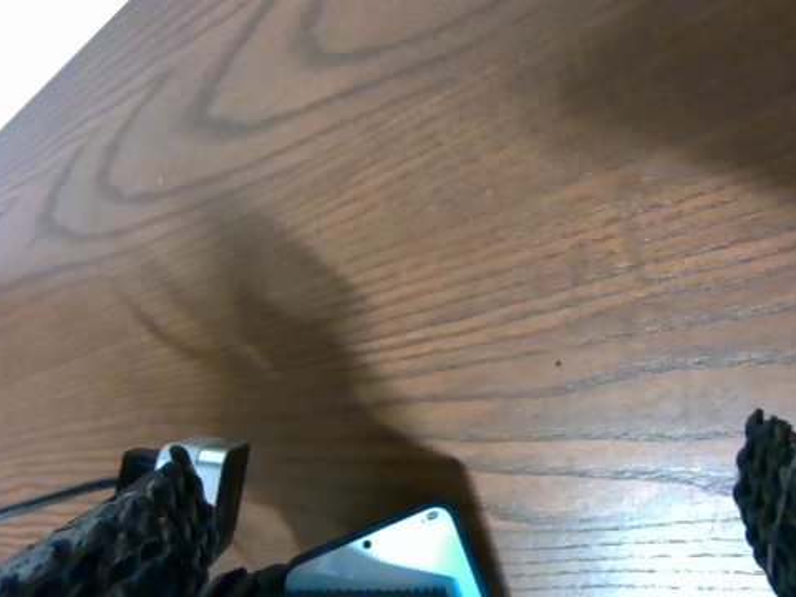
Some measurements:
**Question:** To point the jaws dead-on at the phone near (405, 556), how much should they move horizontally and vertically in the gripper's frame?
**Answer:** left: 2.1 centimetres and down: 12.3 centimetres

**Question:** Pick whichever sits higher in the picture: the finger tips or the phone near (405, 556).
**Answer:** the finger tips

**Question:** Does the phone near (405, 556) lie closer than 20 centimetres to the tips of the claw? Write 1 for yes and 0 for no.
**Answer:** 1

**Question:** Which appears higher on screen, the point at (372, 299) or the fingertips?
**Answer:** the point at (372, 299)

